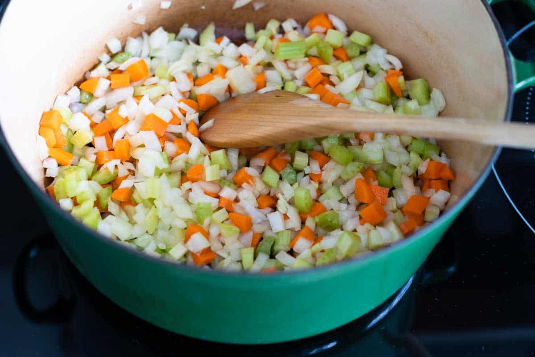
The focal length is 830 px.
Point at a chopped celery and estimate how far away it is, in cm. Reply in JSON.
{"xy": [290, 50], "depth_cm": 47.7}
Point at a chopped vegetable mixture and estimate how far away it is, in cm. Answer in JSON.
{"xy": [242, 190], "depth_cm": 43.5}
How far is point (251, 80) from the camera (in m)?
0.471
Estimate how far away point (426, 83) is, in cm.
45.9
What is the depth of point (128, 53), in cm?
47.3
